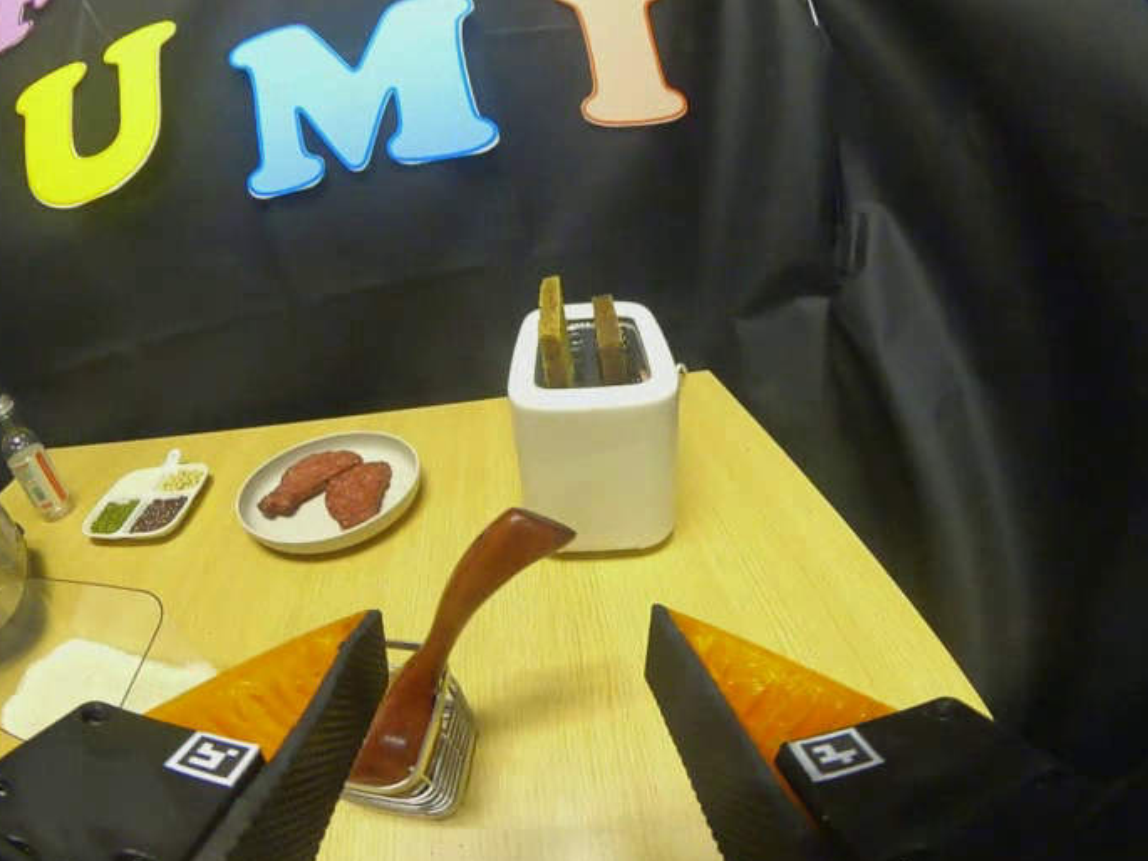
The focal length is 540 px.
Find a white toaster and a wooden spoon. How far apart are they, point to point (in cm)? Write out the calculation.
White toaster: at (597, 429), depth ≈ 35.1 cm
Wooden spoon: at (463, 605), depth ≈ 20.2 cm
Gap across the image ≈ 10.4 cm
Depth gap = 35.1 - 20.2 = 14.9 cm
Total distance = √(gap across the image² + depth gap²) = √(10.4² + 14.9²) = 18.2 cm
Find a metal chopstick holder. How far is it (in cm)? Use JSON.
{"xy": [433, 766], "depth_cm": 18.5}
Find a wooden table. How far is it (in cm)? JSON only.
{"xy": [780, 588], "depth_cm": 32.6}
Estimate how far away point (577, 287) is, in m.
0.74
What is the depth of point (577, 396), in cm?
34.8
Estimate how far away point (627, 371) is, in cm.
36.8
